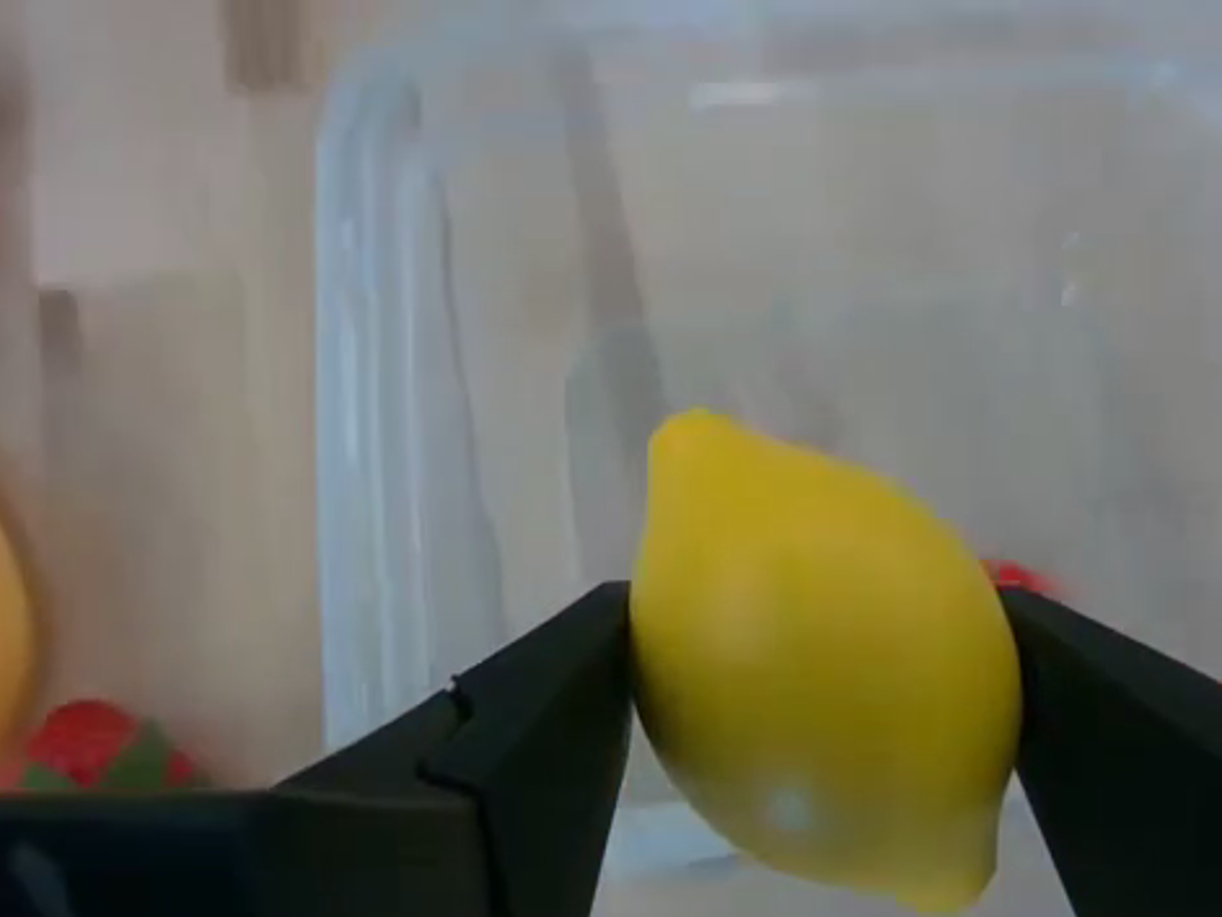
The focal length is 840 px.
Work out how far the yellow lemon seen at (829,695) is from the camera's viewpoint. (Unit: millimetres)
approx. 84 millimetres
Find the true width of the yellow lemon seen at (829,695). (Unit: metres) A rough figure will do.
approx. 0.04 metres
